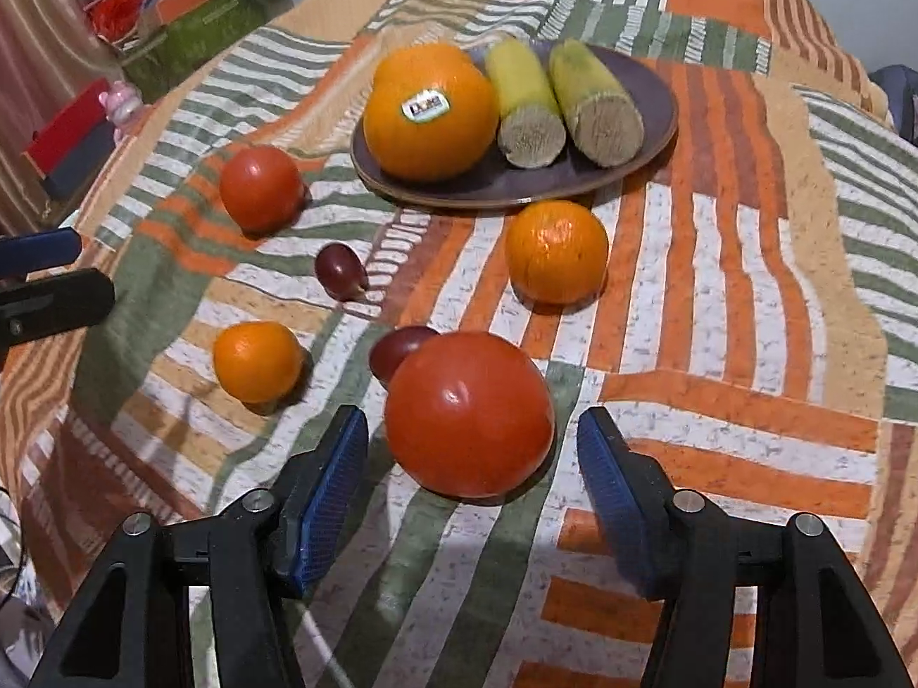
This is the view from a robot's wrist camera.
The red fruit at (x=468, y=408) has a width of 0.045 meters.
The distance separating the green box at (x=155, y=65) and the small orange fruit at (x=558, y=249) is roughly 1.639 meters.
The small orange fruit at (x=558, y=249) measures 0.035 meters across.
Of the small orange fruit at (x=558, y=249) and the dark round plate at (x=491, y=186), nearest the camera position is the small orange fruit.
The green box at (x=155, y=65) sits 1.023 meters from the camera.
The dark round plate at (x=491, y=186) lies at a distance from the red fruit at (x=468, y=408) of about 0.133 meters.
